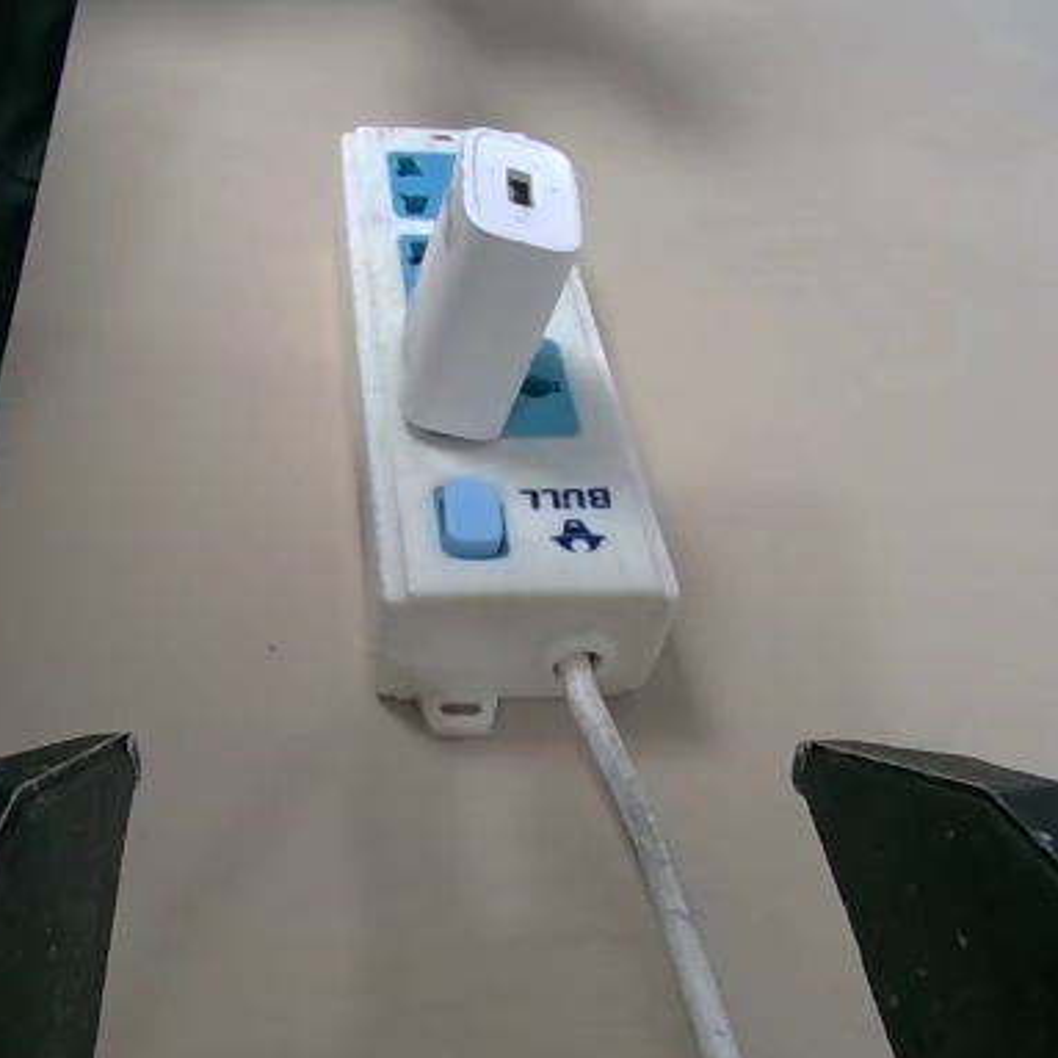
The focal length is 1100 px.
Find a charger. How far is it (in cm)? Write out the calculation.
Position in the image: (490, 285)
Endpoints: (445, 434), (535, 141)
Span in pixels = √((535 − 445)² + (434 − 141)²) = 307 px
Actual span ≈ 5.7 cm
Distance = focal length × actual span / span in pixels = 1100 × 5.7 / 307 = 20.4 cm
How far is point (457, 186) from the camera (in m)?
0.199
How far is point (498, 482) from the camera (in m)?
0.222
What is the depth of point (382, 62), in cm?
40.1
